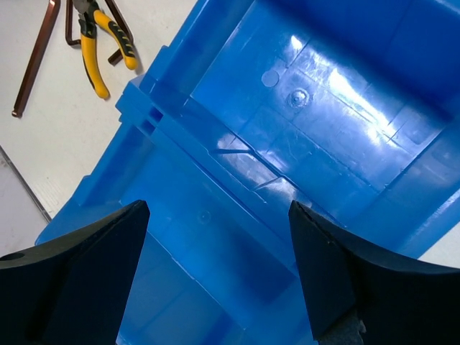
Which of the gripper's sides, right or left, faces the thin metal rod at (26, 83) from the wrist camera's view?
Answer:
left
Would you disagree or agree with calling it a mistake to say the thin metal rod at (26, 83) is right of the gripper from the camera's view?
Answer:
agree
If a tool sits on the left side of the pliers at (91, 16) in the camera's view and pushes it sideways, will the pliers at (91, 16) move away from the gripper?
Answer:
no
